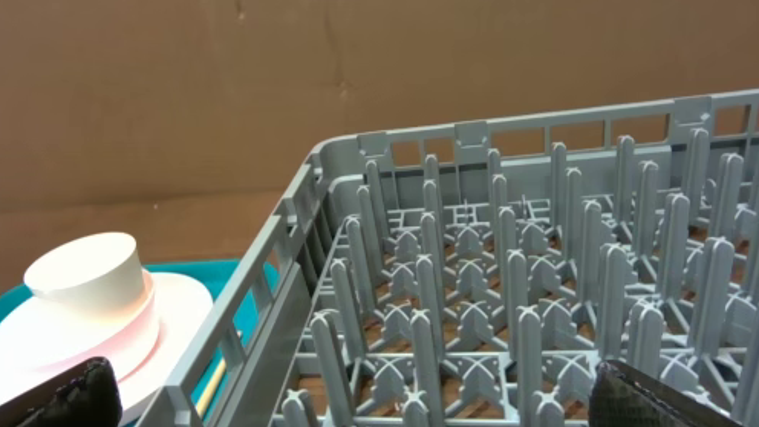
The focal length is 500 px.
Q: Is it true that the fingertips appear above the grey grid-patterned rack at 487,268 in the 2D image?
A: no
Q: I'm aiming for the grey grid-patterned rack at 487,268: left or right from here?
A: right
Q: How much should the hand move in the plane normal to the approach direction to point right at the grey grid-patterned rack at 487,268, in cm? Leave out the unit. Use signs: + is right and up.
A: 11.1, -15.1
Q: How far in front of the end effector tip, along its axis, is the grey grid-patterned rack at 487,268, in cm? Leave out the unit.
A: 28.5
